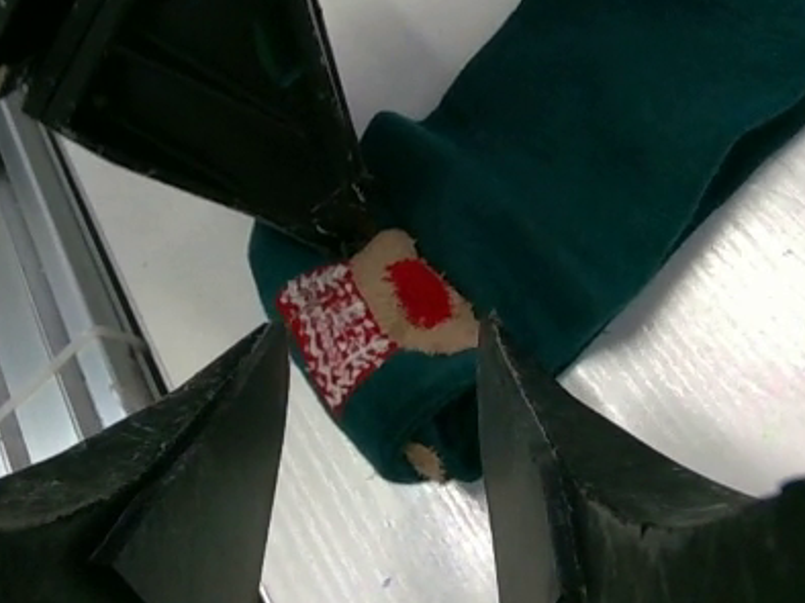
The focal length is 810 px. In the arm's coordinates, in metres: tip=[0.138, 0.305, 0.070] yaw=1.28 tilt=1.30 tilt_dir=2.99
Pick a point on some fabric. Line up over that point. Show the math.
Fabric: at (660, 56)
Where the gripper would land: (449, 382)
Gap right in the image ≈ 0.052 m
Gap up in the image ≈ 0.085 m
Image right, in the arm's axes = (cos(yaw), sin(yaw)) = (cos(1.28), sin(1.28)) = (0.287, 0.958)
Image up, in the arm's axes = (-sin(yaw), cos(yaw)) = (-0.958, 0.287)
Move = gap right × image right + gap up × image up = 0.052 × (0.287, 0.958) + 0.085 × (-0.958, 0.287) = (-0.067, 0.074) m
New position = tip + move = (0.138, 0.305) + (-0.067, 0.074) = (0.071, 0.379) m
Distance to move = √((-0.067)² + 0.074²) = 0.100 m
Lined up before the move (within 0.02 m)? 0.100 ≥ 0.02, so no
